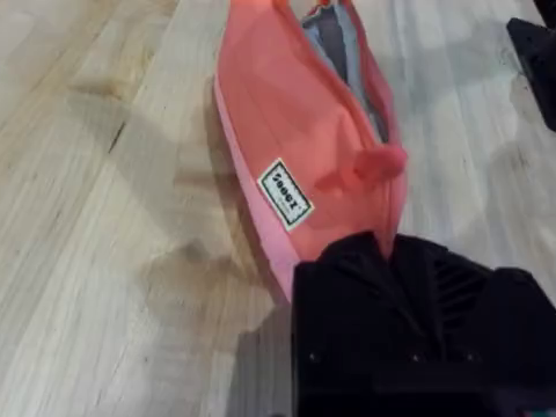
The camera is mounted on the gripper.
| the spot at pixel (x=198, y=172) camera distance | 28.8 cm |
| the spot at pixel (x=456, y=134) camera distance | 38.3 cm |
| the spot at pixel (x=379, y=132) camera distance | 20.1 cm |
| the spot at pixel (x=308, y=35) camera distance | 23.0 cm |
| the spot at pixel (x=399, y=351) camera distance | 11.1 cm |
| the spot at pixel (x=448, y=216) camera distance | 32.1 cm |
